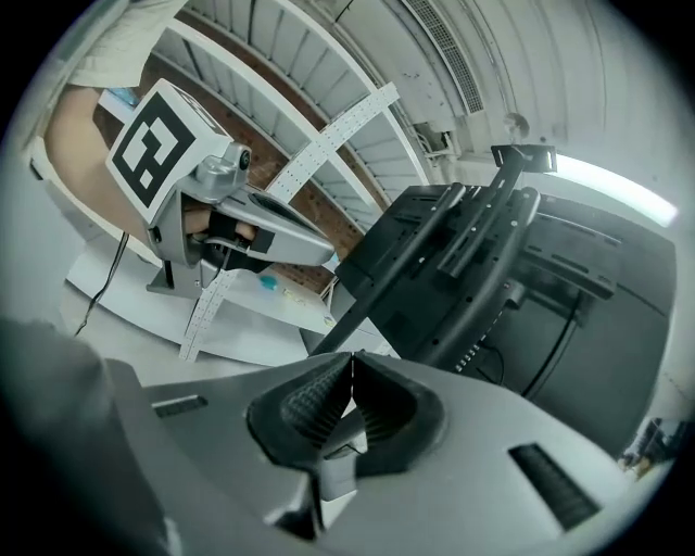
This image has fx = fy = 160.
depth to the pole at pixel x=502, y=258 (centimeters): 21.9
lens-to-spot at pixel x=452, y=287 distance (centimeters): 36.1
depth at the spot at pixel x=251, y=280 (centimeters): 93.1
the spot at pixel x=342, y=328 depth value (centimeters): 40.6
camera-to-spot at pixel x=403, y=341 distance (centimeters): 36.9
